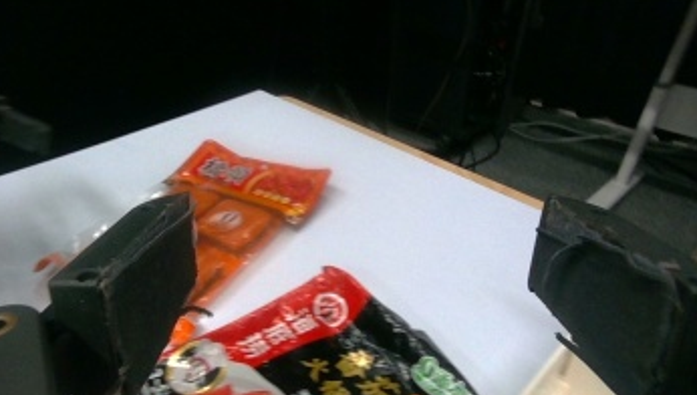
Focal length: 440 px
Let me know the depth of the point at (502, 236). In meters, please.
I'd estimate 0.440 m.
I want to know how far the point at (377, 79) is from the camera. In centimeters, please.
Roughly 165.4 cm from the viewpoint.
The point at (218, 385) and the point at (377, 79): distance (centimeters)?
The distance is about 150.4 cm.
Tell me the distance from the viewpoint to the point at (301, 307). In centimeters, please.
Roughly 32.9 cm.
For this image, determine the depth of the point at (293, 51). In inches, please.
It's roughly 64.4 in from the lens.
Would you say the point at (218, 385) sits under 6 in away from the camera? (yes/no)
no
